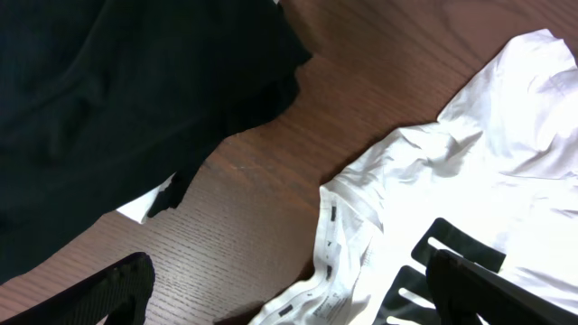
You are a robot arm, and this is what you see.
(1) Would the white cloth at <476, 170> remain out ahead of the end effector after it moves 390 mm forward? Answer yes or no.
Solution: No.
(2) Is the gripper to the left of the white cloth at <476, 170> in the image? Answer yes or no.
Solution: Yes.
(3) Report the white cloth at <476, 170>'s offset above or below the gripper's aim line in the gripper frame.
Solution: Down 64 mm.
